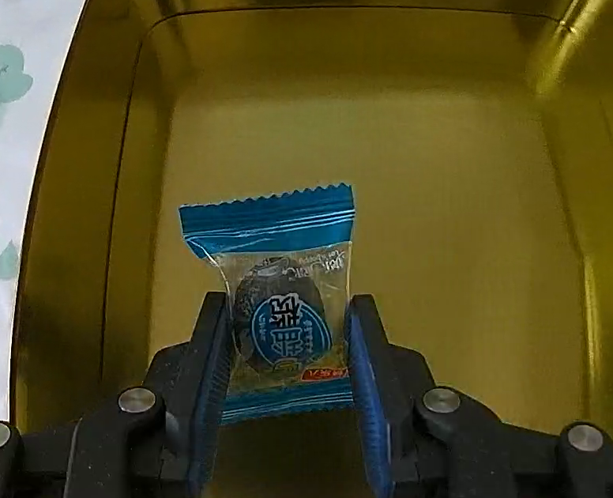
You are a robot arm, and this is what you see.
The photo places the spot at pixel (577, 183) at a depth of 6.0 inches.
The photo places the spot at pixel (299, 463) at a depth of 5.2 inches.
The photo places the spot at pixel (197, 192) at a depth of 6.0 inches.
